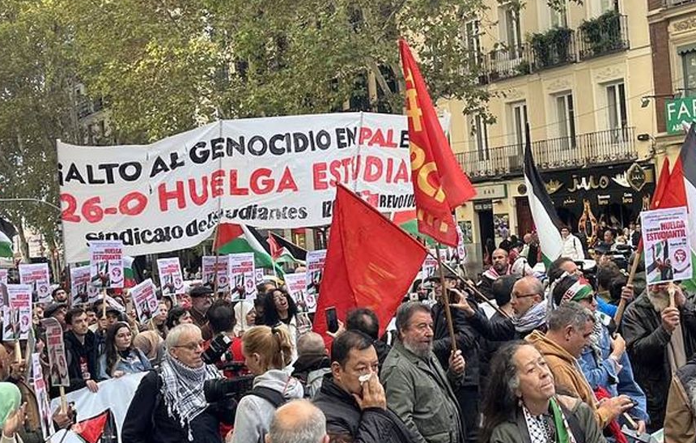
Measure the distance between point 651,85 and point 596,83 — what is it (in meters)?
2.48

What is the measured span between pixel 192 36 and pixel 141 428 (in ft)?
87.6

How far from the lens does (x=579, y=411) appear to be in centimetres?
453

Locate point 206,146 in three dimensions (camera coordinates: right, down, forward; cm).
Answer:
(-148, -78, 1197)

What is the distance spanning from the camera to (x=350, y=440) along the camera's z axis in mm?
4897

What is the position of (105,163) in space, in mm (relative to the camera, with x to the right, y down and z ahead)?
(-2508, -589, 11814)

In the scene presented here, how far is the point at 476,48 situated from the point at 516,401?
117ft

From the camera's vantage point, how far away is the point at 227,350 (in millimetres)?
9373

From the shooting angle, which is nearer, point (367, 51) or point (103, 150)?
point (103, 150)

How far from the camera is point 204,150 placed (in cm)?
1197

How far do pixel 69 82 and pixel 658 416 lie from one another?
144 ft

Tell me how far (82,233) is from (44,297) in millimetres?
7966

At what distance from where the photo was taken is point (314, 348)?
21.4ft

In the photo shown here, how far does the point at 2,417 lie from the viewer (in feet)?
19.2

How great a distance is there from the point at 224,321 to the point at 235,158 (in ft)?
9.59

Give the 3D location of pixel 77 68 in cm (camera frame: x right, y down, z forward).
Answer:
(-1033, -582, 4381)

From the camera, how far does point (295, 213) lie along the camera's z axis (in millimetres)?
11930

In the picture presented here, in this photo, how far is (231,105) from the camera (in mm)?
30027

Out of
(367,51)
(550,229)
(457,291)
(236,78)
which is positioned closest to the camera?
(457,291)

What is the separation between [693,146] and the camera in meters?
8.03

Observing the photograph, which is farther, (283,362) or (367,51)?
(367,51)

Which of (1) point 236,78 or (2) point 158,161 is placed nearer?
(2) point 158,161

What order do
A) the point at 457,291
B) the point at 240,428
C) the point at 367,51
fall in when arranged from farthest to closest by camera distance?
the point at 367,51 → the point at 457,291 → the point at 240,428
